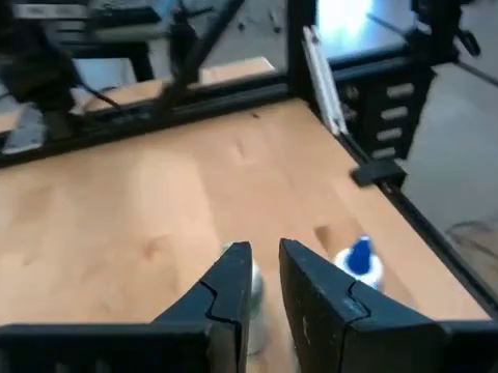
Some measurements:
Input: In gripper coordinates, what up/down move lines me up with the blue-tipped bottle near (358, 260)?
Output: down: 46 millimeters
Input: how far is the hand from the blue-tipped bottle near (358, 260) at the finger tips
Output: 101 millimeters
